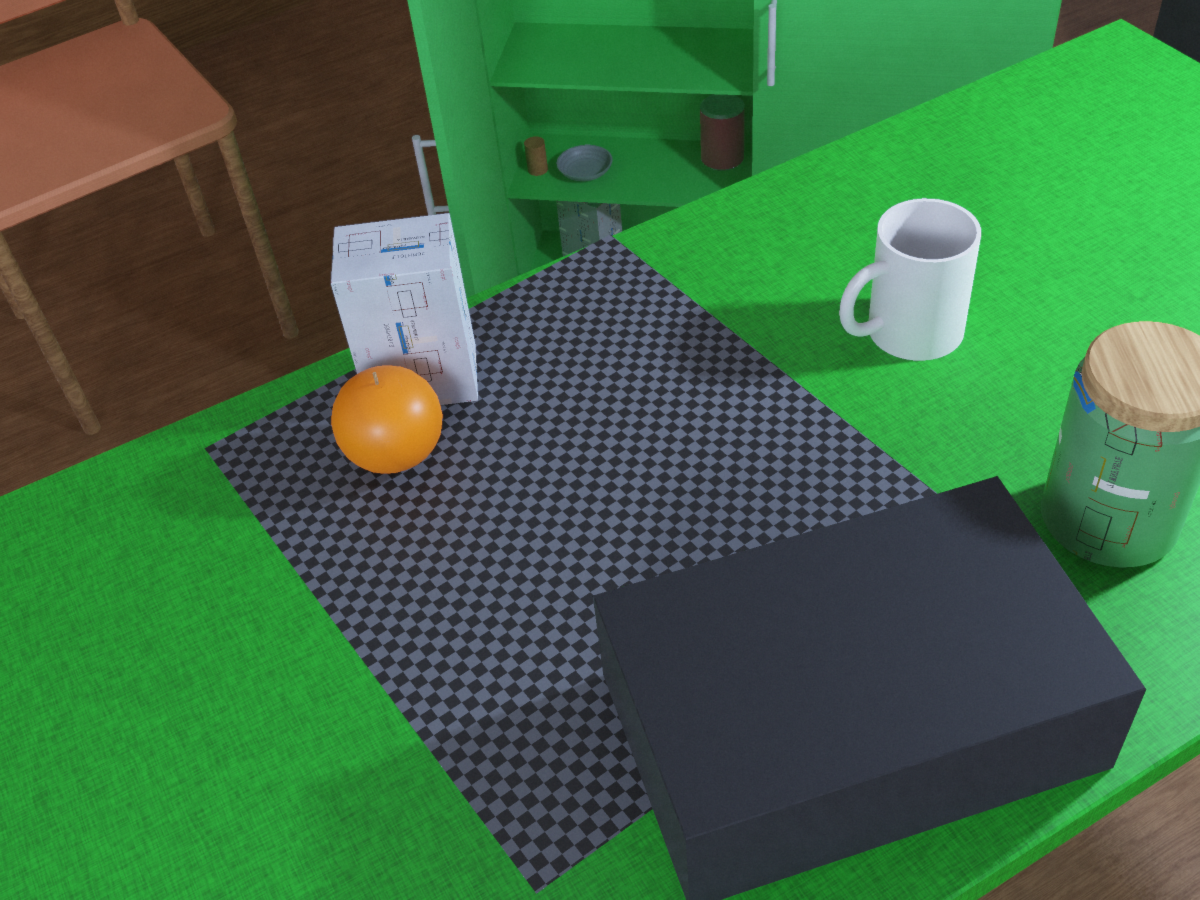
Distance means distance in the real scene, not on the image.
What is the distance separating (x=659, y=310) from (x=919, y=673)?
43.0 cm

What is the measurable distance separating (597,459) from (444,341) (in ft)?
0.46

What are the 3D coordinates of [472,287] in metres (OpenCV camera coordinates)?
(-0.180, -0.229, 1.876)

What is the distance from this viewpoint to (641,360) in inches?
40.23

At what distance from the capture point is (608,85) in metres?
2.08

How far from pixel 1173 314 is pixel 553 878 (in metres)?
0.63

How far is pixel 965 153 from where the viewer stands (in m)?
1.17

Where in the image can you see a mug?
[918, 288]

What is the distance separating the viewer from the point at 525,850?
0.76 meters

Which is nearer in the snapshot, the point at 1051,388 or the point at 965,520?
the point at 965,520

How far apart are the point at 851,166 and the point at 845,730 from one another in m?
0.62

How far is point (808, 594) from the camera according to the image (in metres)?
0.76

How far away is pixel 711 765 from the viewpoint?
691mm

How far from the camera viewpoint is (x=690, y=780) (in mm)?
686

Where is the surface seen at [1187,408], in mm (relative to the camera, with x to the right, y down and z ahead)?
(334, -24, 757)

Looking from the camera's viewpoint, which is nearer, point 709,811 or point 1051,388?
point 709,811

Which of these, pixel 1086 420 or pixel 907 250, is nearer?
pixel 1086 420

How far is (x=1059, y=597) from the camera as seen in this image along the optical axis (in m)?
0.74
